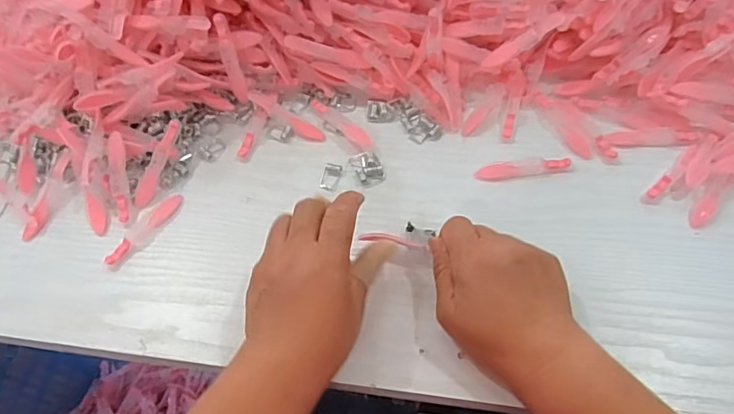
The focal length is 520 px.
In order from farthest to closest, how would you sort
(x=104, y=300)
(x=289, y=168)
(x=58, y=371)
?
(x=58, y=371) > (x=289, y=168) > (x=104, y=300)

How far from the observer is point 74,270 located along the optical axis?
0.420 metres

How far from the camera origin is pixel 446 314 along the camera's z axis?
34.7 cm

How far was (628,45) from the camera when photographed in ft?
1.503

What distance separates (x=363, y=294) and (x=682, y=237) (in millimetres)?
249

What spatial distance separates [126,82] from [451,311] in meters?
0.324

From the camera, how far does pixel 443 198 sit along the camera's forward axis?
0.434 metres

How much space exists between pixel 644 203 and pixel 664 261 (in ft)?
0.167

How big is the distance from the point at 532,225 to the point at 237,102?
286 mm

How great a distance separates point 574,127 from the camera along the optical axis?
45.3cm

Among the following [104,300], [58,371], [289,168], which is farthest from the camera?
[58,371]

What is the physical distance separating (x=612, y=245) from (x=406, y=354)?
17.8 centimetres

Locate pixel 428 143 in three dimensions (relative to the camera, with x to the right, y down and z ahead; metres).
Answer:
(0.055, -0.056, 0.462)

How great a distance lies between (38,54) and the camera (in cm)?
43.9

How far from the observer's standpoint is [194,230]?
1.421 ft

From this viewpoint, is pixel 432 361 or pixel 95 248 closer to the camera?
pixel 432 361

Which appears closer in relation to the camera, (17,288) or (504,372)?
(504,372)

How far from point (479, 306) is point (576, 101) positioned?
0.239 meters

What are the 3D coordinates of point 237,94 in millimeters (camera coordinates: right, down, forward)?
(-118, -103, 477)

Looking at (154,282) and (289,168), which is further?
(289,168)

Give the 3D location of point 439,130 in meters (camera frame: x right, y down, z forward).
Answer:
(0.064, -0.068, 0.463)

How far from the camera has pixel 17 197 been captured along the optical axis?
17.73 inches

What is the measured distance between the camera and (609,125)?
447mm
